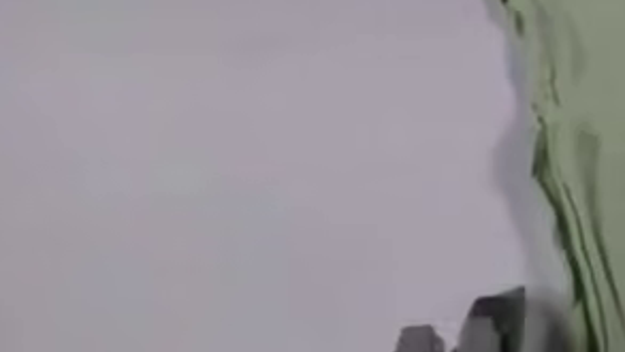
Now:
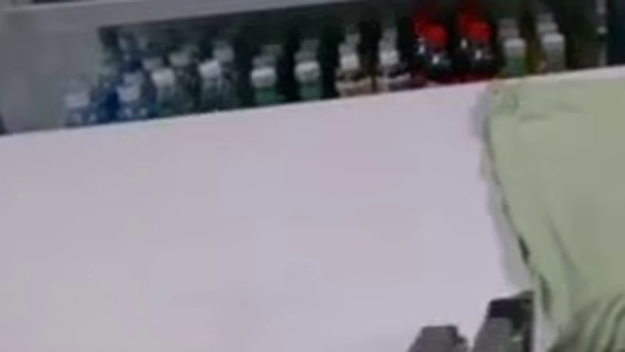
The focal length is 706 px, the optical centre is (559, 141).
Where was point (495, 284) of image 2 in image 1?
[446, 40]
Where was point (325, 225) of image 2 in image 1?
[314, 1]
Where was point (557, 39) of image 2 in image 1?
out of view
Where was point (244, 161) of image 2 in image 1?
out of view
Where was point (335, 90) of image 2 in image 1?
out of view
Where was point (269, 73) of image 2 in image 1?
out of view
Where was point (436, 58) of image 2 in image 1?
out of view
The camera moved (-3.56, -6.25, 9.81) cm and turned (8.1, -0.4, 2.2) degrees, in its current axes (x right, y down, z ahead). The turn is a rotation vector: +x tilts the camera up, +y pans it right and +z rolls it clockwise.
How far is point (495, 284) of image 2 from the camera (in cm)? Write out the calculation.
Same point in image 1: (446, 40)
Lens distortion: small
Without the rotation = (446, 40) rotated by (-8.1, 0.4, -2.2) degrees = (450, 145)
Shift in y = 145 - 284 = -139 px
Pixels from centre = 145 - 141 = 4 px
Depth = (focal length * move down - pixels from centre * move ahead) / shift = (706 * (-6.25) - 4 * 9.81) / (-139) = (-4412.5 - 39.24) / (-139) = -4451.74 / (-139) = 32.0 cm
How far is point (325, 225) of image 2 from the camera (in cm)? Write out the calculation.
Same point in image 1: (314, 1)
Lens distortion: small
Without the rotation = (314, 1) rotated by (-8.1, 0.4, -2.2) degrees = (320, 112)
Shift in y = 112 - 225 = -113 px
Pixels from centre = 112 - 141 = -29 px
Depth = (focal length * move down - pixels from centre * move ahead) / shift = (706 * (-6.25) - (-29) * 9.81) / (-113) = (-4412.5 - (-284.49)) / (-113) = -4128.01 / (-113) = 36.5 cm
